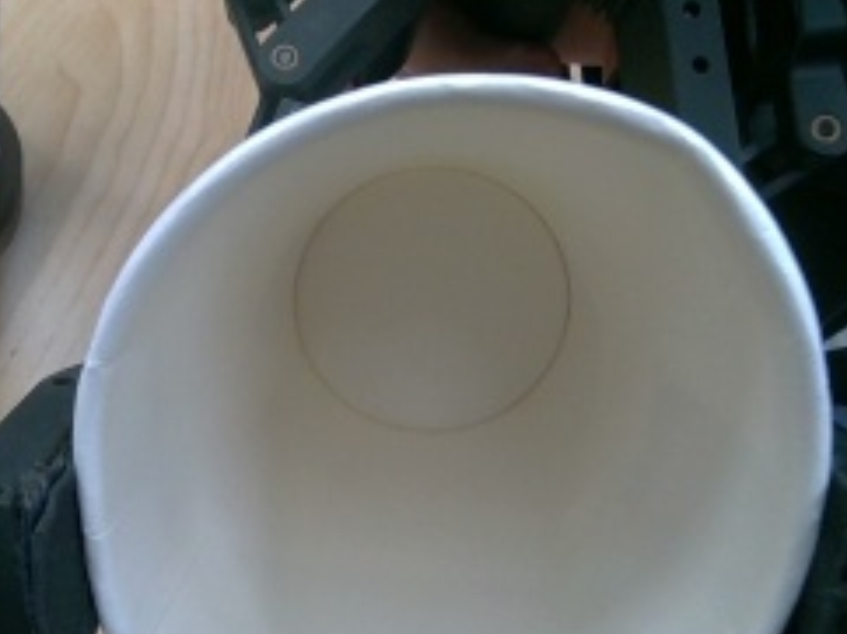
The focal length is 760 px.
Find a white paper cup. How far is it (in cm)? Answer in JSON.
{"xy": [456, 404], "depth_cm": 12.3}
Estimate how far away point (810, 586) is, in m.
0.067
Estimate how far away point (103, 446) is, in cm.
7.2
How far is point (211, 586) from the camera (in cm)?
8.5
